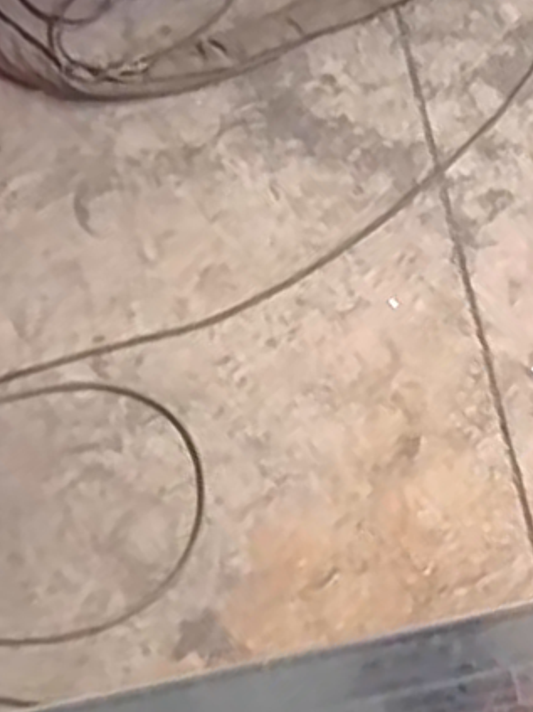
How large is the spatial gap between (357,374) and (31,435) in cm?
35.5

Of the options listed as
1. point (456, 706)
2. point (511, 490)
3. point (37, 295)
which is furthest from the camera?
point (37, 295)

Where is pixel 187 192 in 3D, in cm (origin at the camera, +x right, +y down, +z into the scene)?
(-9.0, -18.8, 129.8)

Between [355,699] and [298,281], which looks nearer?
[355,699]

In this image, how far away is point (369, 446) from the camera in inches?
47.67

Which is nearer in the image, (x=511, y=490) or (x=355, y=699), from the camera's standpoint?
(x=355, y=699)

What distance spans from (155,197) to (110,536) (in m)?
0.375

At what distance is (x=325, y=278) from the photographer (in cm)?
125.5

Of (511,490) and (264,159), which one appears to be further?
(264,159)

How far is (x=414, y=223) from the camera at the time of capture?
1247 mm

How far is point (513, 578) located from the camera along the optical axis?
114.9 centimetres

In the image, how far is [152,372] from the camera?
1.252m

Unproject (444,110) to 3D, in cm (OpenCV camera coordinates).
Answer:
(20.6, -28.5, 127.7)

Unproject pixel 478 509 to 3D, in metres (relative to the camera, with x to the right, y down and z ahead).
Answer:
(0.220, 0.158, 1.173)

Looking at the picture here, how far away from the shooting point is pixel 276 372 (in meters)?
1.242

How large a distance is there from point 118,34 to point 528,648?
1.124m

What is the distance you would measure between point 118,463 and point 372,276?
337 millimetres

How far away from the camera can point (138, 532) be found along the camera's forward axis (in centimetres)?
121.4

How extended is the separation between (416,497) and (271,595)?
17.7 cm

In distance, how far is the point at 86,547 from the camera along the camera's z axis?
3.995 ft

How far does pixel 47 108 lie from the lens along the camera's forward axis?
133.2cm

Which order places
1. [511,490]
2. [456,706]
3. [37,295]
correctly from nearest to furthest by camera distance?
[456,706] < [511,490] < [37,295]

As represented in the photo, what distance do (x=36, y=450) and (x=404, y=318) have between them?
417mm
